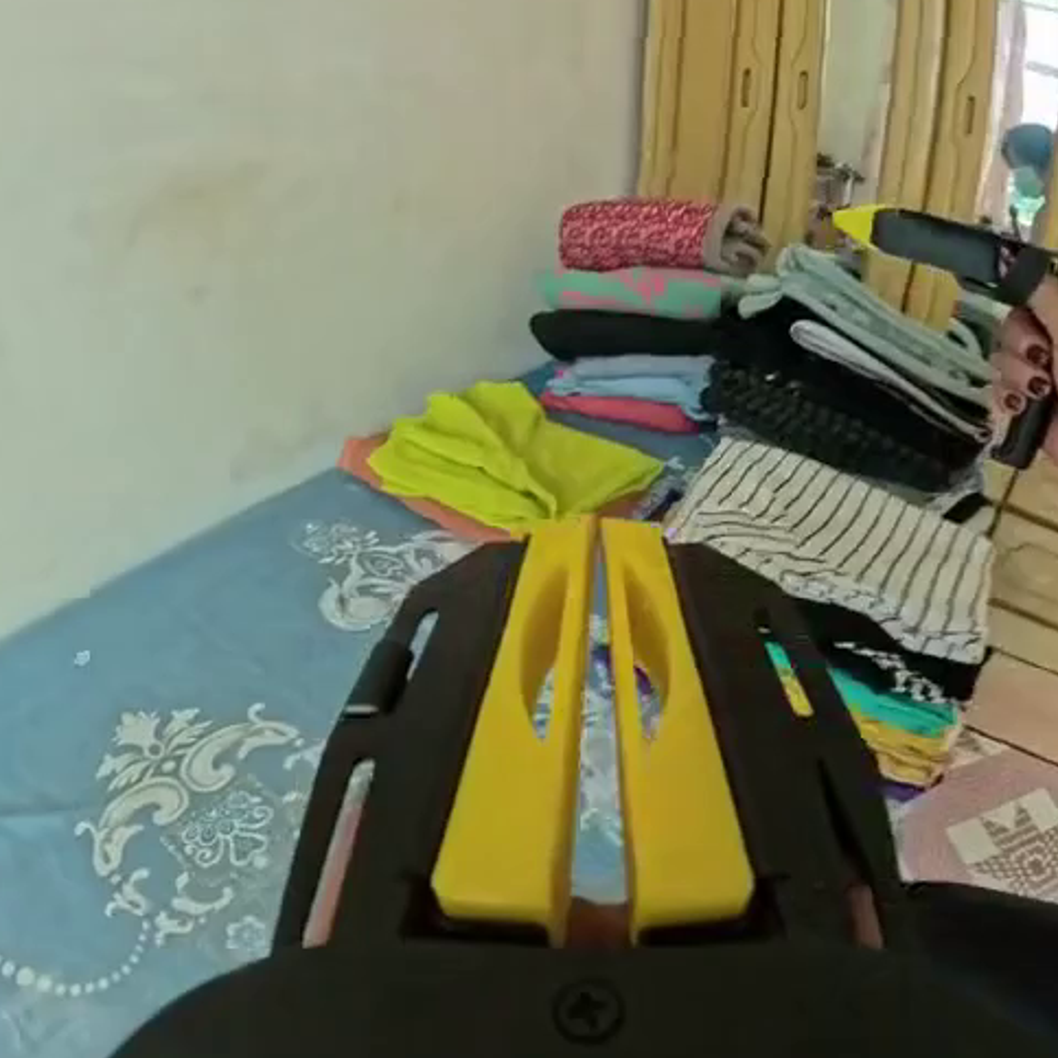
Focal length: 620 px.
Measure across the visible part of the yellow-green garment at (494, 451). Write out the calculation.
Physical size ≈ 39.5 cm
Opposite edges: (401, 420), (628, 496)
Apparent size = √((628 - 401)² + (496 - 420)²) = 239 px
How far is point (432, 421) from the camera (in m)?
0.994
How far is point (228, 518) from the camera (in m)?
0.927
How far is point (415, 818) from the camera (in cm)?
6.9
